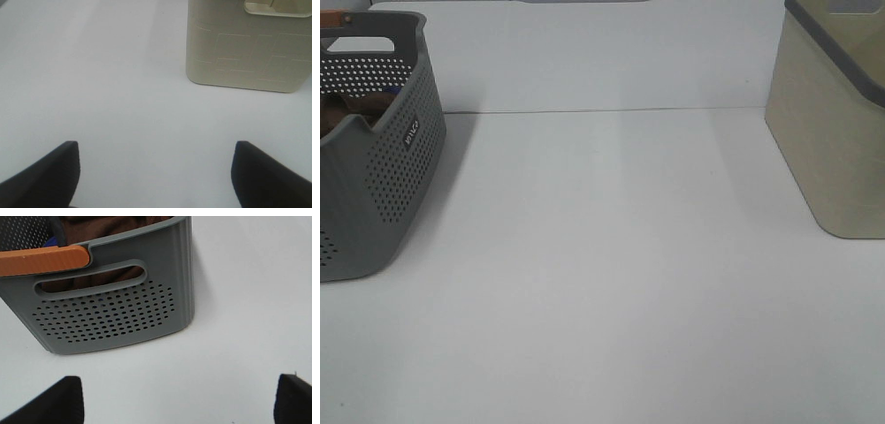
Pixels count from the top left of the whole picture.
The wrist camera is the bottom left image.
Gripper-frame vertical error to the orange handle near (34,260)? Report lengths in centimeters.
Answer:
up by 1.9 cm
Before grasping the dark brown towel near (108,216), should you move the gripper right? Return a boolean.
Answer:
false
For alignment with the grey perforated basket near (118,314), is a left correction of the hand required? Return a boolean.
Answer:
true
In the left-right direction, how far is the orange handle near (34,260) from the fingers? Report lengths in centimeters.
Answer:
left by 13.5 cm
